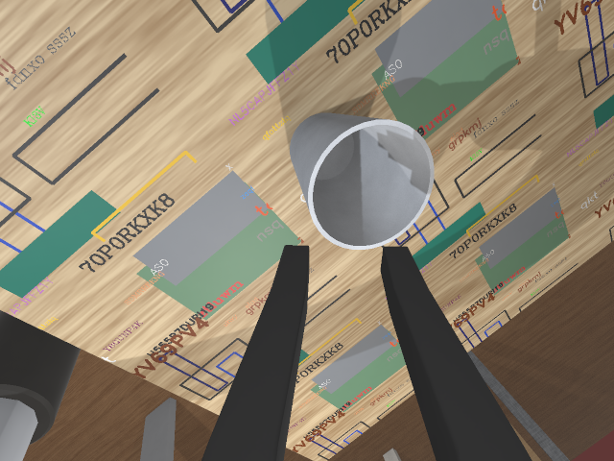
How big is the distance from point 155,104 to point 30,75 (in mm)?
74

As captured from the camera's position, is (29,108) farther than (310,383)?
No

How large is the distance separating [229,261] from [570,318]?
2.540 m

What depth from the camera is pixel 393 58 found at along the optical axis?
289mm

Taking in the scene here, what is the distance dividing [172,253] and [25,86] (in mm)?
152

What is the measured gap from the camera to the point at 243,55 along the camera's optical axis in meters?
0.259

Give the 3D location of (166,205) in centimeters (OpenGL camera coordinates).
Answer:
(-11.6, 2.1, -29.4)

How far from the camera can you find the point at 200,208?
0.995 ft

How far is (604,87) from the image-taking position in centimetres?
36.2

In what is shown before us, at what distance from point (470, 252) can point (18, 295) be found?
0.451 meters

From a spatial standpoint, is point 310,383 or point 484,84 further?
point 310,383

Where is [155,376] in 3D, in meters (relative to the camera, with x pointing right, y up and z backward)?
(-0.157, -0.153, -0.372)

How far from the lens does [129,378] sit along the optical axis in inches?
55.36

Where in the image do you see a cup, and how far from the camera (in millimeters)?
(362, 177), 297 millimeters

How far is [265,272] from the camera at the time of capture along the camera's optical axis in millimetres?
351

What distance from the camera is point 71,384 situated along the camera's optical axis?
1345 millimetres

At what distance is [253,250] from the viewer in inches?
13.21
